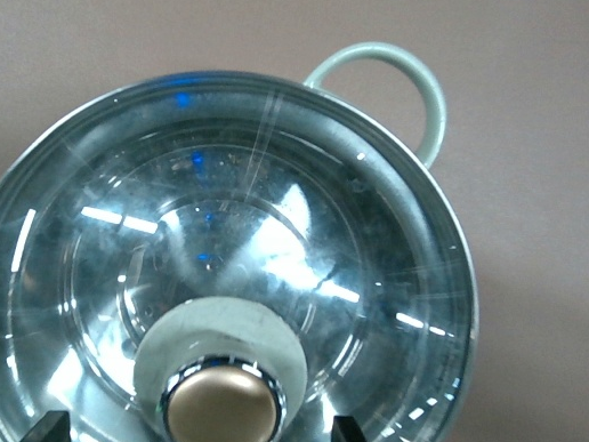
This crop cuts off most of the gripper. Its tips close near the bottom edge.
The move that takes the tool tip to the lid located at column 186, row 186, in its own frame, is 0.5 in left, 4.0 in up and 3.7 in forward.
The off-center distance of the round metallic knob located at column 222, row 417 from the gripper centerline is 0.3 in right.
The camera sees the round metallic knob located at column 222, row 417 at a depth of 5.8 in.
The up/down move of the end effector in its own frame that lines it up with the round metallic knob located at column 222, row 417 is 0.6 in up.
